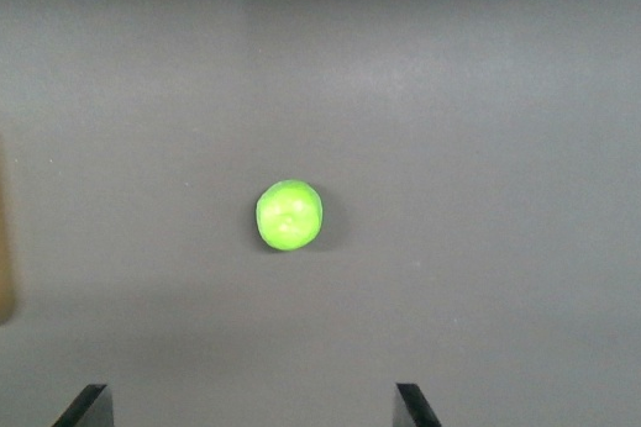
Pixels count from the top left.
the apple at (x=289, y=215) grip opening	72mm
